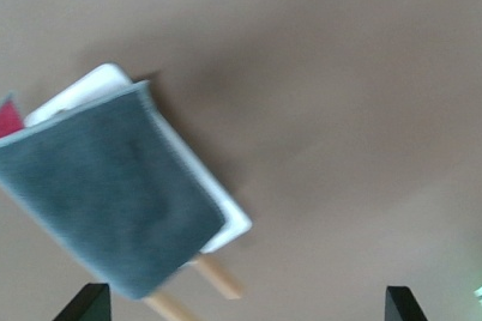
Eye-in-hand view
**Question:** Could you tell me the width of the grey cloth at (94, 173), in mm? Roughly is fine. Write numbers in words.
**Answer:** One hundred nineteen millimetres.

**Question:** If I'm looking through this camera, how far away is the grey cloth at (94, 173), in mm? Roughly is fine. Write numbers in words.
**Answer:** Three hundred fifty-eight millimetres.

